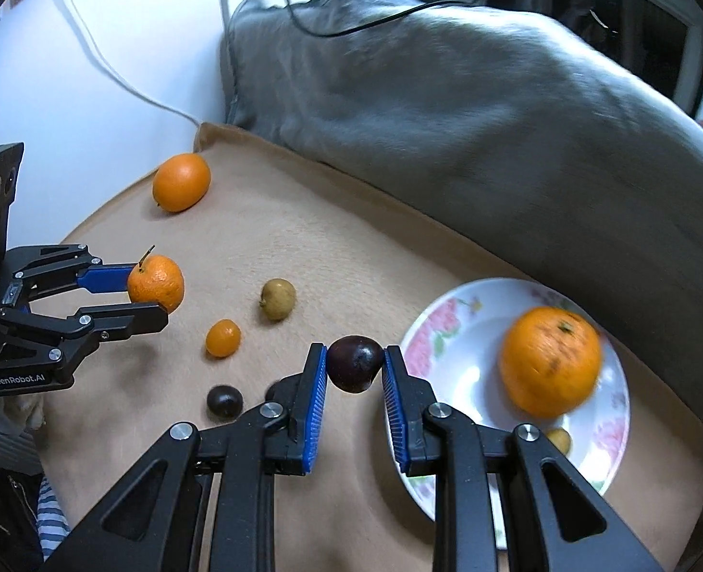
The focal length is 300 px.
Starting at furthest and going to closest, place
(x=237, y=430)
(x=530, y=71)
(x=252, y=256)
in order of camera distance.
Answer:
(x=252, y=256), (x=530, y=71), (x=237, y=430)

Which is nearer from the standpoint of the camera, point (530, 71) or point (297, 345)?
point (530, 71)

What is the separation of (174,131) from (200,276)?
269mm

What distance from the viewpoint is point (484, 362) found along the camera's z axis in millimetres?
182

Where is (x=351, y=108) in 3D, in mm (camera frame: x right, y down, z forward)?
(0, -151, 220)

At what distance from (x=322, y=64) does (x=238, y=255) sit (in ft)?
0.63

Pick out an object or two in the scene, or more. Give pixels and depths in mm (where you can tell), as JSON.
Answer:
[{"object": "kumquat", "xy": [223, 337], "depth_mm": 188}, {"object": "big oval orange", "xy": [182, 182], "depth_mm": 274}, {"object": "white floral plate", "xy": [449, 322], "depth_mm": 183}, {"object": "small yellowish fruit", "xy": [558, 439]}, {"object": "dark plum", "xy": [353, 363], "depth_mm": 109}, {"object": "brownish-green fruit", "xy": [277, 298], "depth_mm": 200}]

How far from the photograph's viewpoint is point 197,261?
0.25 metres

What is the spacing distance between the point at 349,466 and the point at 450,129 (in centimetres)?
22.4

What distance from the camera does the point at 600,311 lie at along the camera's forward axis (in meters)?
0.17

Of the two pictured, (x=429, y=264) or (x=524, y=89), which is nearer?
(x=524, y=89)

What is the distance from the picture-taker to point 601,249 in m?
0.14

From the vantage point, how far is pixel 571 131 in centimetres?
11.5

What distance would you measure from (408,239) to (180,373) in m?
0.21

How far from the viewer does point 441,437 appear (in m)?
0.07

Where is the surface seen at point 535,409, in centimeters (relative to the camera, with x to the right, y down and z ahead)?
(10.6, 7.2, 13.6)

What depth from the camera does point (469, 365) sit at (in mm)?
181

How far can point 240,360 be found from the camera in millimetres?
196
